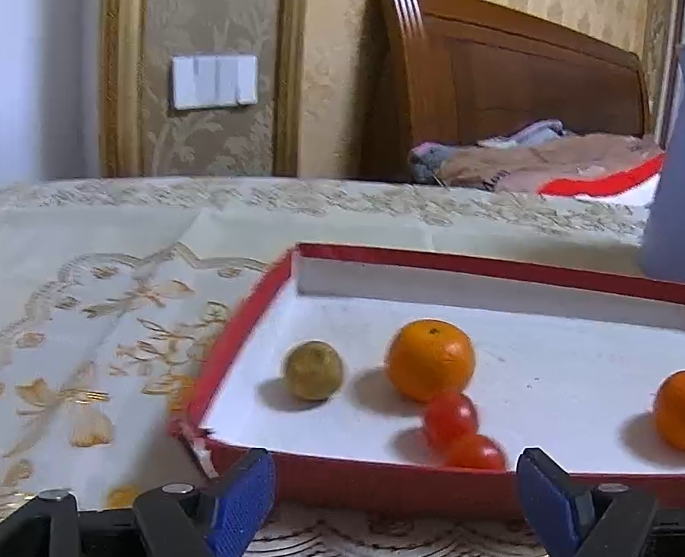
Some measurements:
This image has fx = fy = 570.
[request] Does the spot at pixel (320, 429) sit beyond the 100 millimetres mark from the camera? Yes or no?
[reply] yes
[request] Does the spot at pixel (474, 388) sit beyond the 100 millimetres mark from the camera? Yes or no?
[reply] yes
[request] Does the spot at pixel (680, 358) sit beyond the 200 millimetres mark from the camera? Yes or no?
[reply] yes
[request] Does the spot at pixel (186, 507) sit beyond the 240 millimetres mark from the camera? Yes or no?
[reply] no
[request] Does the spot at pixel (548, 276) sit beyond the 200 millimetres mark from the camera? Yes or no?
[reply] yes
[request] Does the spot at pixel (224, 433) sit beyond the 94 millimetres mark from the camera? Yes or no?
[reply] yes
